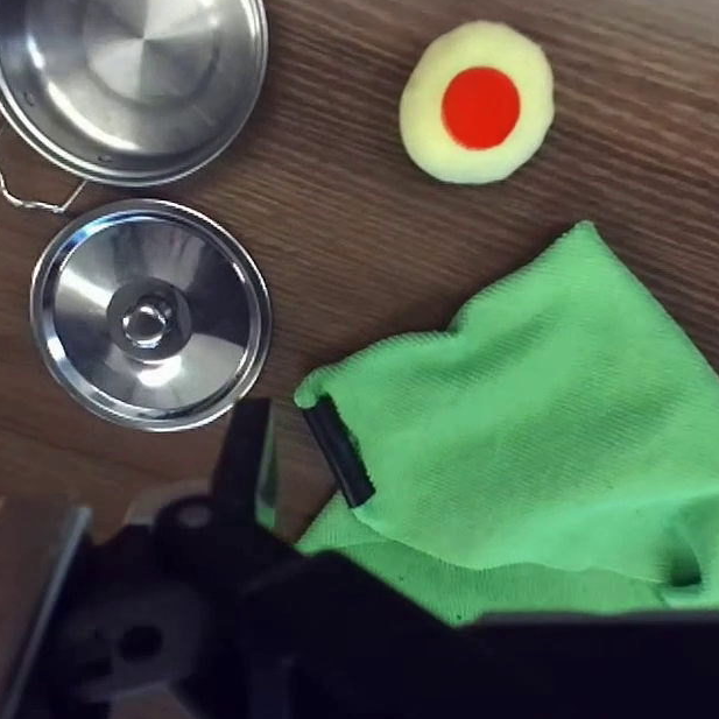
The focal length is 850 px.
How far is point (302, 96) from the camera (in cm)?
32.2
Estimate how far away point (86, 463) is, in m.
0.38
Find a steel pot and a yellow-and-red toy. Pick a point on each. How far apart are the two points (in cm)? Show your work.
Steel pot: pixel (120, 40), depth ≈ 31.0 cm
Yellow-and-red toy: pixel (477, 103), depth ≈ 28.2 cm
Gap across the image ≈ 12.9 cm
Depth gap = 31.0 − 28.2 = 2.8 cm
Total distance = √(gap across the image² + depth gap²) = √(12.9² + 2.8²) = 13.2 cm
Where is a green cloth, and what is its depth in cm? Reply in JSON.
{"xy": [551, 411], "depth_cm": 33.2}
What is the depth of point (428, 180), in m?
0.33
